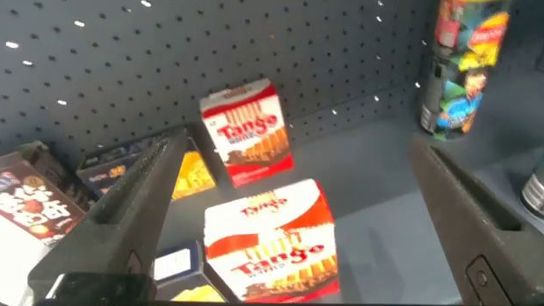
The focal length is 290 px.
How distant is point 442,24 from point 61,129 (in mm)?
496

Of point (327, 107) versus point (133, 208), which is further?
point (327, 107)

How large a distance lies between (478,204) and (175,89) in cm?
36.7

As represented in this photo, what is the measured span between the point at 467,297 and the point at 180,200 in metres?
0.421

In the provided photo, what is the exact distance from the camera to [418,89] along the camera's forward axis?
1.548 feet

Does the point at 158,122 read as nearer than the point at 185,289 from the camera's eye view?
No

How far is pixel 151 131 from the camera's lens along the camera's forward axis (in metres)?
0.407

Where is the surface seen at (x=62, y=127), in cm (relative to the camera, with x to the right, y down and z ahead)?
(-27.5, -3.4, 37.0)

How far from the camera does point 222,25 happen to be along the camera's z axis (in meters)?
0.343

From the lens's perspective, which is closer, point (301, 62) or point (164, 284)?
point (164, 284)

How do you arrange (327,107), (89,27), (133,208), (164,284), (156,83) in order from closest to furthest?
(133,208)
(164,284)
(89,27)
(156,83)
(327,107)

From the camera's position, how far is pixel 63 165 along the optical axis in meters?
0.402

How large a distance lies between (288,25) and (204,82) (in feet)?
0.433

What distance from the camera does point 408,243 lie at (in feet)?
1.067

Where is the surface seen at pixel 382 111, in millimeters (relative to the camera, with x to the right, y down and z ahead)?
(188, -70, 480)

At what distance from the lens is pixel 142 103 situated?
14.94 inches

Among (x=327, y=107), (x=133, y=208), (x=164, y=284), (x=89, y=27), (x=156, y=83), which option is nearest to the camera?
(x=133, y=208)

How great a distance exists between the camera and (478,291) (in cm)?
7.5

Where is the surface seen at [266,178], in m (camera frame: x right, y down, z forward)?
(-0.008, 0.040, 0.442)

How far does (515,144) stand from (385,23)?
26.1cm

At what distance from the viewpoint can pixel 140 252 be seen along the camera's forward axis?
3.23 inches

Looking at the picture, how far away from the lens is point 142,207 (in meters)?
0.083

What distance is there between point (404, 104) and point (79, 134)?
1.642ft
